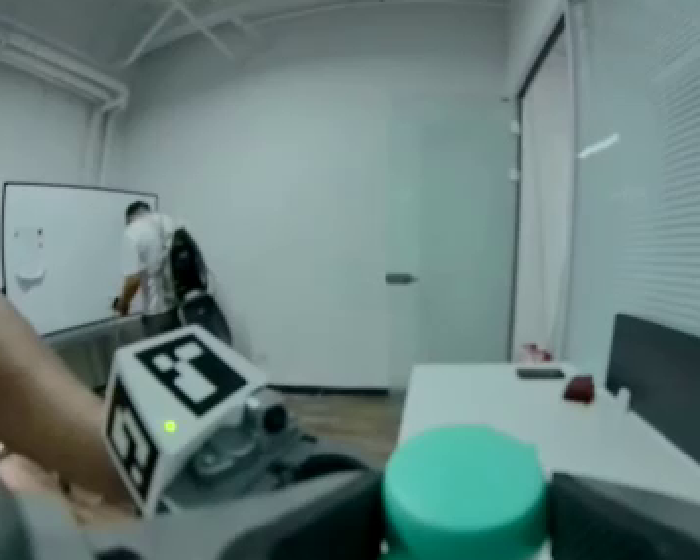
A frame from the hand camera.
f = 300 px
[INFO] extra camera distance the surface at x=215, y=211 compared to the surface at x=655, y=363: 2.39 meters
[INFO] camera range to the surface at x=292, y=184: 2.57 meters
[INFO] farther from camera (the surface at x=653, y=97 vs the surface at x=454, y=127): the surface at x=454, y=127
